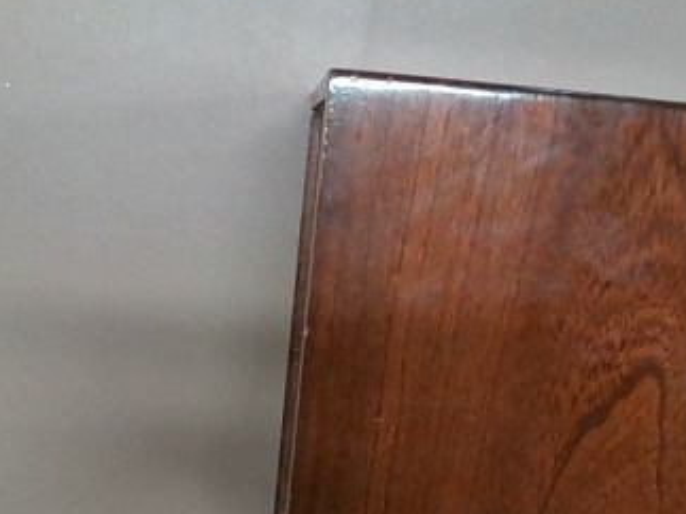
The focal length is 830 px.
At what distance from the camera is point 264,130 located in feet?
1.829

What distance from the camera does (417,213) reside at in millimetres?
362

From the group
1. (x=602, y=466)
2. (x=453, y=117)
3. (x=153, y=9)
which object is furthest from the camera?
(x=153, y=9)

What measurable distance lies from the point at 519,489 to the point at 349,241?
0.467ft

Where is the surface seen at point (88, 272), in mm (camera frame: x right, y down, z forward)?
(-178, 11, 561)

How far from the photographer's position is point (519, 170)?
36.3 cm

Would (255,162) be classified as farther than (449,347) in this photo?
Yes

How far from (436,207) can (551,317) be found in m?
0.072

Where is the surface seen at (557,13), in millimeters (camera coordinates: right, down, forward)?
(138, -157, 563)

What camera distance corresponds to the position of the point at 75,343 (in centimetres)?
56.7

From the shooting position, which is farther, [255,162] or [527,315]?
[255,162]

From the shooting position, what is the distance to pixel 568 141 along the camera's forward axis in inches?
14.30

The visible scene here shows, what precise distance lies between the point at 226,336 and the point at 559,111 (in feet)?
0.983

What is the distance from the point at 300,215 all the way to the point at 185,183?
81mm

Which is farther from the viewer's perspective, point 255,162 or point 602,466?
point 255,162

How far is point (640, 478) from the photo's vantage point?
38.9 cm

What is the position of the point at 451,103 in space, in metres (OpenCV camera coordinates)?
(0.045, -0.064, 0.357)

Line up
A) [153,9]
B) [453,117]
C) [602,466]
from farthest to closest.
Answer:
[153,9] > [602,466] > [453,117]

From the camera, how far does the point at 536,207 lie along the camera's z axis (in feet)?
1.201

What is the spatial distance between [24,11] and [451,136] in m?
0.327

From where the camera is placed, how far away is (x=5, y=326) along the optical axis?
0.561 meters

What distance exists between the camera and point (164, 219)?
1.839ft

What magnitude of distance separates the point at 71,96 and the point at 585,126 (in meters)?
0.339
